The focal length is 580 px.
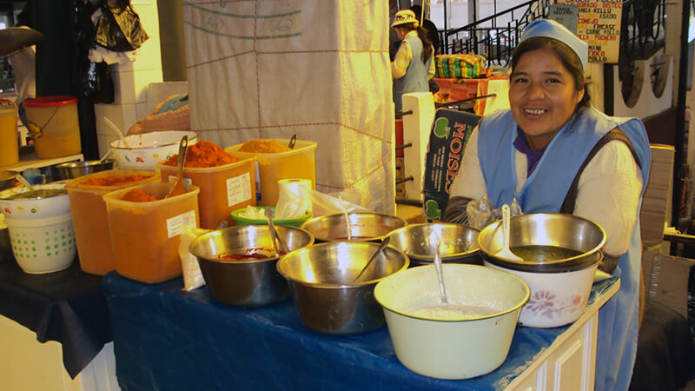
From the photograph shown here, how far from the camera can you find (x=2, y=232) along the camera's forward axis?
2.27m

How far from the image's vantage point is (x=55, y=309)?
1.93 metres

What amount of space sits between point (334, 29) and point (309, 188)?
106 cm

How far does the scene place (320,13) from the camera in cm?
292

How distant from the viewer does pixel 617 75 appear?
309 inches

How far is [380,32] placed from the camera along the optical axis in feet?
11.0

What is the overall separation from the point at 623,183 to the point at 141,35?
3.60 m

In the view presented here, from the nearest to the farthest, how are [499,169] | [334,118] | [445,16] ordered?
[499,169] < [334,118] < [445,16]

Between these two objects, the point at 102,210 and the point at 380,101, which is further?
the point at 380,101

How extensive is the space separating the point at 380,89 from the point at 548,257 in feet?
6.51

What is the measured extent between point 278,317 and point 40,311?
94cm

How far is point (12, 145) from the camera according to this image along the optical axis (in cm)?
418

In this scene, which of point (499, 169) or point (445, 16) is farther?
point (445, 16)

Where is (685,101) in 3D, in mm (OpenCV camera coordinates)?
(2109, -589, 3643)

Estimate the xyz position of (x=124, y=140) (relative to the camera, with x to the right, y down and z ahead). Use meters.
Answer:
(-1.01, -0.25, 2.64)

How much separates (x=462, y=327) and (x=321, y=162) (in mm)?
2076

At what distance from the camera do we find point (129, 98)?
4699 mm

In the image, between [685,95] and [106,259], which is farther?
[685,95]

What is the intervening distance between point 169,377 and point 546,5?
1149 centimetres

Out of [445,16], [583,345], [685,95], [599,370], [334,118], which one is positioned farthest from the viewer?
[445,16]

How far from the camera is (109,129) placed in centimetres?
483

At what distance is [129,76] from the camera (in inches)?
183

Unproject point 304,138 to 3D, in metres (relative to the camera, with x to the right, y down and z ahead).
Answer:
(-0.23, -0.31, 3.14)
